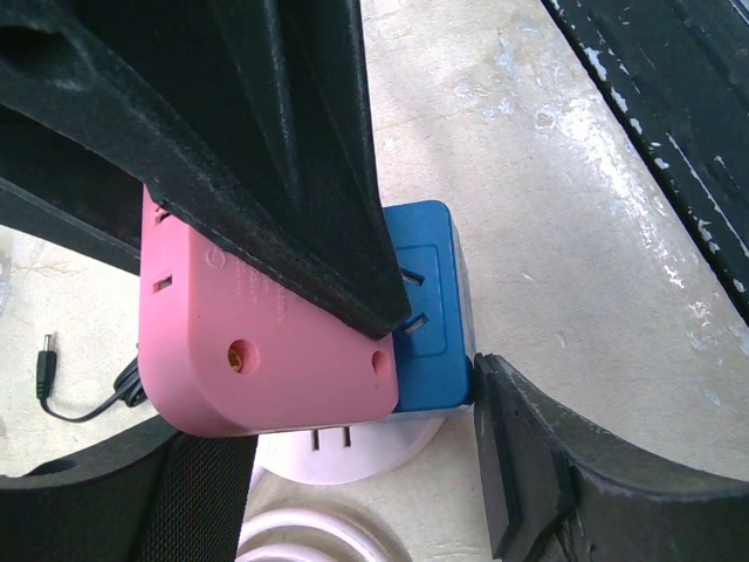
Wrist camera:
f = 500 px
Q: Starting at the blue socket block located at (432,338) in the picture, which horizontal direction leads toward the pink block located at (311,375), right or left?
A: left
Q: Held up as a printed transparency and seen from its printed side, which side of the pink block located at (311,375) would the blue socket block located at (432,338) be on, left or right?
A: right
